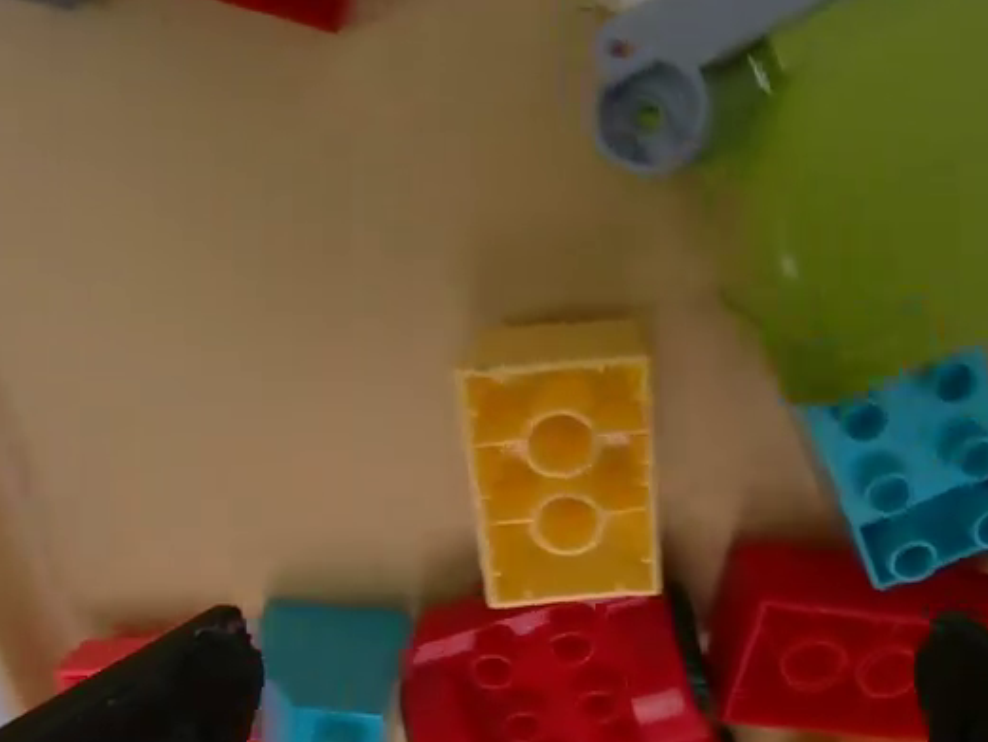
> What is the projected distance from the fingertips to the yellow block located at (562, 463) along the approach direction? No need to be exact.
Around 4 cm
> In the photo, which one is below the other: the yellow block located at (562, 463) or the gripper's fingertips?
The gripper's fingertips
